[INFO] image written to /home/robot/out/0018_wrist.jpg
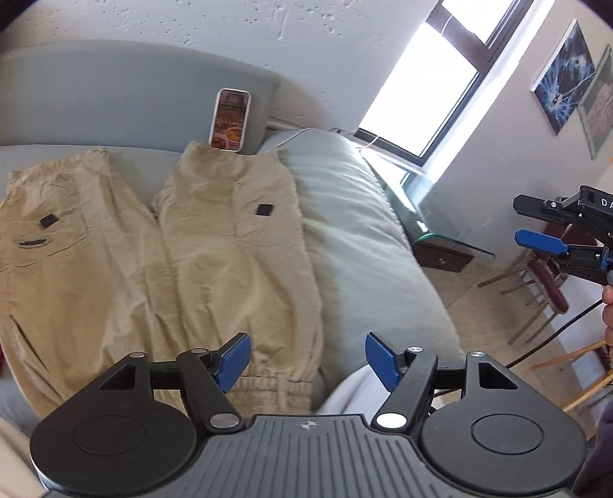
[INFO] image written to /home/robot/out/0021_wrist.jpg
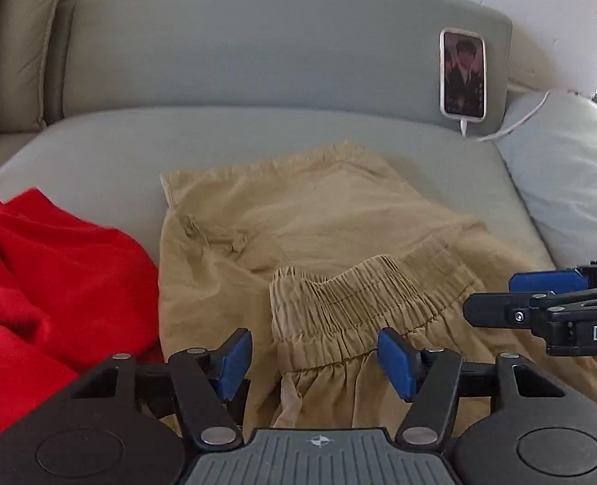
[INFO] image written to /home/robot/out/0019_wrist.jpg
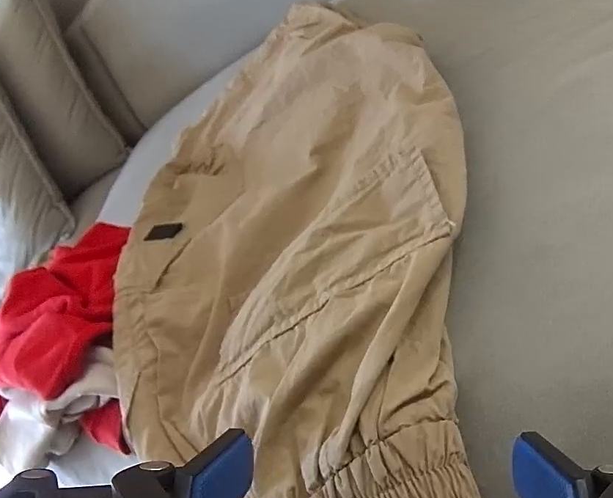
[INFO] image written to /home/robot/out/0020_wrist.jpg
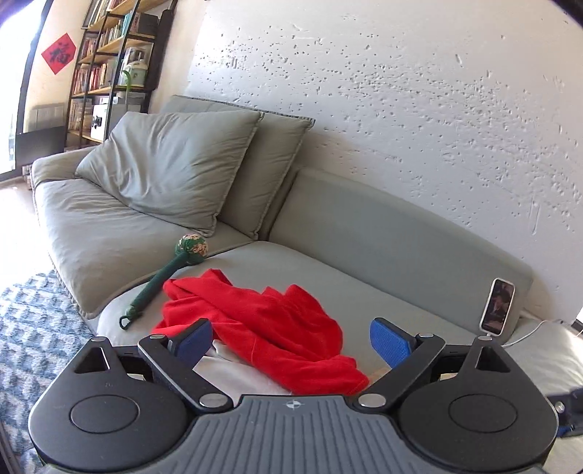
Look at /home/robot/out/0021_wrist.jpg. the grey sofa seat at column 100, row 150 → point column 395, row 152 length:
16.9 inches
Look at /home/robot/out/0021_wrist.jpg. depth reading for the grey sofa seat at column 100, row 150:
17.1 inches
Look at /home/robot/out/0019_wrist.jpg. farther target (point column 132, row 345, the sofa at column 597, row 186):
Point column 132, row 345
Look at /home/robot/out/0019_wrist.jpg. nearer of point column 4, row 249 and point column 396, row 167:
Point column 396, row 167
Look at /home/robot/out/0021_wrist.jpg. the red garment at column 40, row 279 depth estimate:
7.1 inches
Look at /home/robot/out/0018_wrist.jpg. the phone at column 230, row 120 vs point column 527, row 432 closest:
Point column 527, row 432
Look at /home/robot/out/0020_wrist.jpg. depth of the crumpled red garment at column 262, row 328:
14.0 inches
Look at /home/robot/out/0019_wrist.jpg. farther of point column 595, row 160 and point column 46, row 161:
Point column 46, row 161
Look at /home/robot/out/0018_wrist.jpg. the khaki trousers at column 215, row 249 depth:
16.4 inches
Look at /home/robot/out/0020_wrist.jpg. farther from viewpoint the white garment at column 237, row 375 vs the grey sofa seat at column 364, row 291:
The grey sofa seat
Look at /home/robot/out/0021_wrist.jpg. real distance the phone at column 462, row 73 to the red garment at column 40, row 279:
25.0 inches
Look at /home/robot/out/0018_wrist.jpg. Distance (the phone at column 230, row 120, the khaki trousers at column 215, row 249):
15.7 inches
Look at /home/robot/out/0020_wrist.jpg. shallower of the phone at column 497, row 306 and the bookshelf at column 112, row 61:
The phone
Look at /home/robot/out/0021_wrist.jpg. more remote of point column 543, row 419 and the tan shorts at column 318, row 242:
The tan shorts at column 318, row 242
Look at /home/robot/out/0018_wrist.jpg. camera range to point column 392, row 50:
27.9 inches
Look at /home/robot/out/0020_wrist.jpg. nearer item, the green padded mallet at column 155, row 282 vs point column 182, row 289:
Point column 182, row 289
